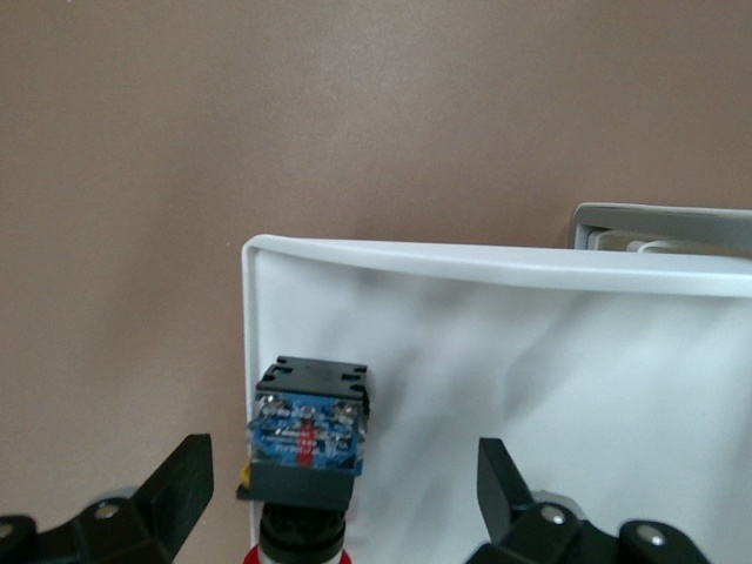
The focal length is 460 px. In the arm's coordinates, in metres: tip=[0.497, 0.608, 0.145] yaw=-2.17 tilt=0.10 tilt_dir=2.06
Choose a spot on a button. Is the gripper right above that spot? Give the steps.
Button: at (309, 431)
Where the gripper would land: (349, 449)
Gap right in the image ≈ -0.010 m
Gap up in the image ≈ 0.018 m
Image right, in the arm's axes = (cos(yaw), sin(yaw)) = (cos(-2.17), sin(-2.17)) = (-0.564, -0.826)
Image up, in the arm's axes = (-sin(yaw), cos(yaw)) = (0.826, -0.564)
Move = gap right × image right + gap up × image up = -0.010 × (-0.564, -0.826) + 0.018 × (0.826, -0.564) = (0.021, -0.002) m
Goal = tip + move = (0.497, 0.608) + (0.021, -0.002) = (0.518, 0.606) m
Distance to move = √(0.021² + (-0.002)²) = 0.021 m
Lined up (within 0.02 m)? 0.021 ≥ 0.02, so no
